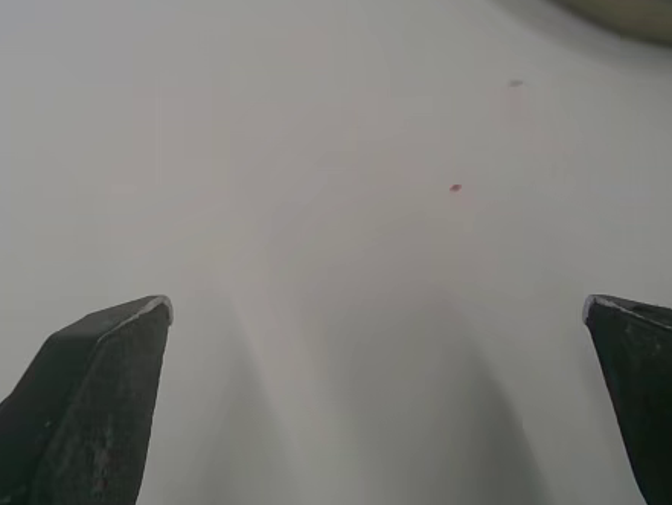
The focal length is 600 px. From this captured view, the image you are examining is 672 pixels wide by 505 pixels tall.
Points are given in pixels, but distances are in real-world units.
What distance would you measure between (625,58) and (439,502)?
0.413ft

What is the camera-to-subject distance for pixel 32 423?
60mm

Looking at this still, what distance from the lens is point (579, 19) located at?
0.17 metres

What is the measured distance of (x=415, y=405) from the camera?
120 mm

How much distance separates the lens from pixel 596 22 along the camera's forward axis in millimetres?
170

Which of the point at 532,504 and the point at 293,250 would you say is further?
the point at 293,250

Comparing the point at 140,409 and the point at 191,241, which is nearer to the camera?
the point at 140,409

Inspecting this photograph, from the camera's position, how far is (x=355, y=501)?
11.2cm

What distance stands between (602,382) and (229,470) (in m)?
0.08

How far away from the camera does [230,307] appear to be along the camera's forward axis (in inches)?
5.06

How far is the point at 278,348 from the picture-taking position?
0.410 ft

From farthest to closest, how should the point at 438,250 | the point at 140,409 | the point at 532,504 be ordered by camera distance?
the point at 438,250, the point at 532,504, the point at 140,409

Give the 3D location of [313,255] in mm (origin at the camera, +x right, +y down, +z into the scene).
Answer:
(-5, 1, 134)

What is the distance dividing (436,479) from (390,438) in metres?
0.01

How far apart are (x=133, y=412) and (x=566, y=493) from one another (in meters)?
0.08

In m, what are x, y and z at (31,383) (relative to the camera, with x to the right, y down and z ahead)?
(-0.034, 0.014, 0.065)

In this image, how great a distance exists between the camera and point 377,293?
0.427 ft

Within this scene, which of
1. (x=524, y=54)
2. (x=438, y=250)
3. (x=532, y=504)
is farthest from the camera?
(x=524, y=54)

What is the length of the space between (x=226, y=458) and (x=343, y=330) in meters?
0.04

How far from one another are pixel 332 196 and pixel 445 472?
6.5cm

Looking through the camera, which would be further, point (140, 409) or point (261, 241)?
point (261, 241)

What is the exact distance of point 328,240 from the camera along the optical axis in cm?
13.6

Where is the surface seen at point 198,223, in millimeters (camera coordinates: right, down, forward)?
(-31, -7, 137)
